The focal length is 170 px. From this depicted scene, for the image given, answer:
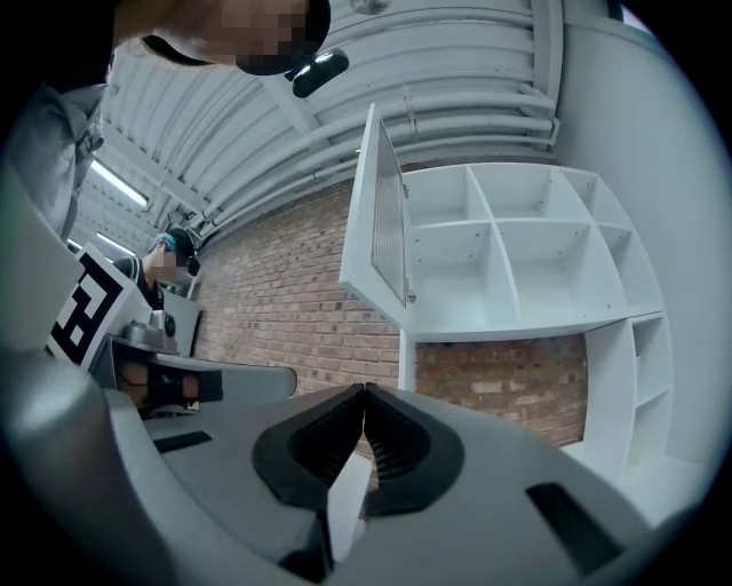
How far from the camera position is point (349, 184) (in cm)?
125.8

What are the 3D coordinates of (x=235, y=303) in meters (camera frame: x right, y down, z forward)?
(-1.110, 0.056, 1.254)

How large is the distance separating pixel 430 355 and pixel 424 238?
452 millimetres

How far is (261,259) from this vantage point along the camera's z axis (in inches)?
51.71

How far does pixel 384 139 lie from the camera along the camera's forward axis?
0.41 m

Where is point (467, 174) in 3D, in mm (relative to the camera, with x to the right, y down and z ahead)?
(406, -497, 558)

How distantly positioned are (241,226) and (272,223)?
74.3 centimetres

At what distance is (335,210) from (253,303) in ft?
3.03

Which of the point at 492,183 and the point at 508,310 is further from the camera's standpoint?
the point at 492,183

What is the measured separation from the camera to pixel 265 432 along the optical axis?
53mm

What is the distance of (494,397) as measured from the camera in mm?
520

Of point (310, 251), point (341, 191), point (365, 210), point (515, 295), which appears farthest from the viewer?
point (341, 191)

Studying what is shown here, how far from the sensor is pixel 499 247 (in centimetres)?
40.8

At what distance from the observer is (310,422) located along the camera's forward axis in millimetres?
66

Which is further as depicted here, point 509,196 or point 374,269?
point 509,196

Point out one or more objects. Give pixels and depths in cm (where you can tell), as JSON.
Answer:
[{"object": "white wall cabinet", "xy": [527, 256]}, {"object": "white cabinet door", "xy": [384, 218], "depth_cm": 29.8}]

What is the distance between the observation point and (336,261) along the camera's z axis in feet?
3.27

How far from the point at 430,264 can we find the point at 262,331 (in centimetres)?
107.2
